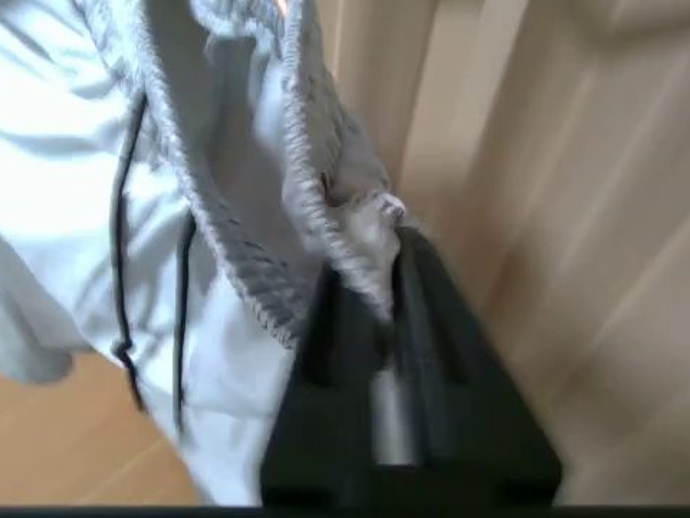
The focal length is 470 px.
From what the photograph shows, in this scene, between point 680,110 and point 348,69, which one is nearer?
point 680,110

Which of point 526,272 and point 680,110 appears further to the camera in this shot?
point 526,272

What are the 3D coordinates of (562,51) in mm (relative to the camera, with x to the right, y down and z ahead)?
(230, -219, 496)

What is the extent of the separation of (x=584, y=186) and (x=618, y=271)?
0.12 m

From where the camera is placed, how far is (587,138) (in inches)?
20.94

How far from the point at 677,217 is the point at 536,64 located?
0.23 meters

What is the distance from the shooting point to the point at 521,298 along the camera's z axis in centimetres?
71.4

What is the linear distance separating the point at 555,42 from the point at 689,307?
0.35m

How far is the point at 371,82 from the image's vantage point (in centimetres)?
72.1

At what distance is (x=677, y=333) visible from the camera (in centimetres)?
59.2

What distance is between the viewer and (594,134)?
1.721 ft

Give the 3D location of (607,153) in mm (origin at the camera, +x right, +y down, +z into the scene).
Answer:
(294, -118, 527)

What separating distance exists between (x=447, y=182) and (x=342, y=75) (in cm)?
24.7

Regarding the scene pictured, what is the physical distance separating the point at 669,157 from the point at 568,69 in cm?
14.0

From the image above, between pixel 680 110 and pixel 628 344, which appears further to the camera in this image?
pixel 628 344

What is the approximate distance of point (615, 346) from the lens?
65.4 centimetres

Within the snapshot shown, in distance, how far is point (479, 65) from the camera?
55.8 centimetres

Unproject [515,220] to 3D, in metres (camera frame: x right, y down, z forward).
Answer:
(0.234, -0.052, 0.647)

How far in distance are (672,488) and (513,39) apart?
72.6 centimetres

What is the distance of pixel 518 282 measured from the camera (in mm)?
701

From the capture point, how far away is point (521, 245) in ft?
2.17
